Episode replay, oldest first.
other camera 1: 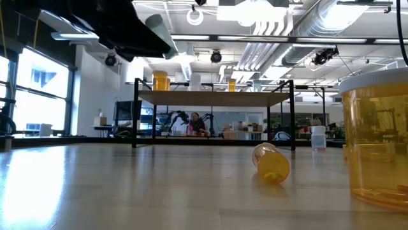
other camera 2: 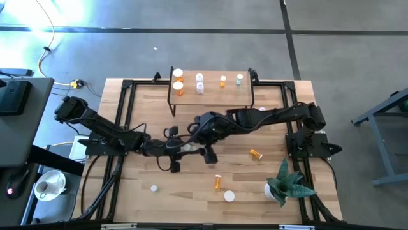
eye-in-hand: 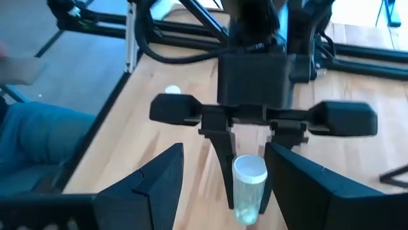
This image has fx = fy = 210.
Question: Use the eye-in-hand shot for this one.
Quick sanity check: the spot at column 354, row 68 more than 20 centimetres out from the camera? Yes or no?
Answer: yes

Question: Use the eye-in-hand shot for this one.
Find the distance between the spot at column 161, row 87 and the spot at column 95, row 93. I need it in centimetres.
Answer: 111.5 centimetres

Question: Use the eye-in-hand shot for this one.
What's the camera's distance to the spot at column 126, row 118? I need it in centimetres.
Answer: 42.3 centimetres

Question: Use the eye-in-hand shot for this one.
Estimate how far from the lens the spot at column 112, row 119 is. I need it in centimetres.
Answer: 42.3 centimetres

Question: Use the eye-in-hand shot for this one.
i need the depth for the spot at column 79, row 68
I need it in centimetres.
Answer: 148.8 centimetres

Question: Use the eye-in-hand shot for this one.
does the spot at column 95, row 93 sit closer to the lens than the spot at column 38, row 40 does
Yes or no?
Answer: yes

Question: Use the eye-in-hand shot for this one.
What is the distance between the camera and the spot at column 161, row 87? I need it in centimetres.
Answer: 45.9 centimetres

